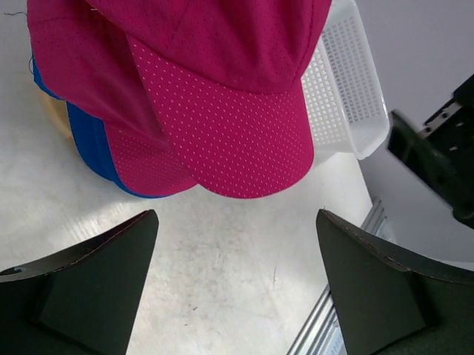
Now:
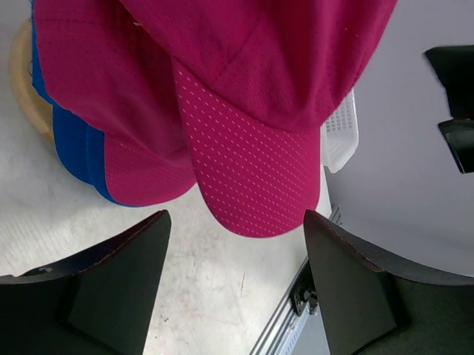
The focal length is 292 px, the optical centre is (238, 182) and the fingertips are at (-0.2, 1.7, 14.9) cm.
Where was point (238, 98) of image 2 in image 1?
[192, 63]
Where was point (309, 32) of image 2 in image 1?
out of view
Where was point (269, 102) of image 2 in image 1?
[224, 63]
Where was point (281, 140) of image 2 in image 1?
[248, 102]
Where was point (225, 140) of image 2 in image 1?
[189, 103]
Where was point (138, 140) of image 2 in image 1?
[127, 120]
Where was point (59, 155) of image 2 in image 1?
[81, 154]
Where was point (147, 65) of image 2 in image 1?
[111, 46]
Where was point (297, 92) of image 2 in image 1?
[247, 50]
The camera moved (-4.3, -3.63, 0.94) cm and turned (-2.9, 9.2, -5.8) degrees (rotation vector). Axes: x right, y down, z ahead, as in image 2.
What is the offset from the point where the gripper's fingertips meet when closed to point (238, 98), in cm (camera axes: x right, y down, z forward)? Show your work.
Same point in image 1: (192, 63)
Lens distortion: small
Without the rotation = (192, 63) rotated by (2.9, -9.2, 5.8) degrees = (155, 34)
Disparity in x = 155 − 238 = -83 px
Pixels from centre = 155 − 238 = -83 px
Depth = (focal length × move right − pixels from centre × move ahead) ÷ disparity = (292 × (-4.3) − (-83) × 0.94) ÷ (-83) = (-1255.6 − (-78.02)) ÷ (-83) = -1177.58 ÷ (-83) = 14.2 cm
Right of the camera = (x − centre x) × depth ÷ focal length = (238 − 238) × 14.2 ÷ 292 = 0.0 cm
Down from the camera = (y − centre y) × depth ÷ focal length = (98 − 182) × 14.2 ÷ 292 = -4.1 cm
From the fingertips = (right, down, depth) − fingertips = (0.0, -4.1, 14.2) − (-0.2, 1.7, 14.9) = (0.2, -5.8, -0.7) cm
Between the fingers? no
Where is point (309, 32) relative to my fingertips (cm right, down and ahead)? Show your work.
Same point in image 1: out of view, so can't triangulate
Depth ≈ 13.1 cm
Right of the camera = (x − centre x) × depth ÷ focal length = (309 − 238) × 13.1 ÷ 292 = 3.2 cm
Down from the camera = (y − centre y) × depth ÷ focal length = (32 − 182) × 13.1 ÷ 292 = -6.7 cm
From the fingertips = (right, down, depth) − fingertips = (3.2, -6.7, 13.1) − (-0.2, 1.7, 14.9) = (3.4, -8.4, -1.8) cm
Between the fingers? no
